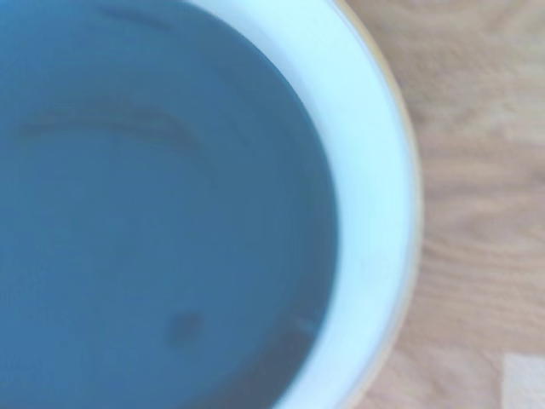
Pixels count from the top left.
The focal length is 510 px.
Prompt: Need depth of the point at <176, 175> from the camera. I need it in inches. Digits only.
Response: 9.6

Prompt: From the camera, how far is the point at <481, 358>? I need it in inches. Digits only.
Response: 9.6

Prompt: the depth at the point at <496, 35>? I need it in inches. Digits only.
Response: 9.9

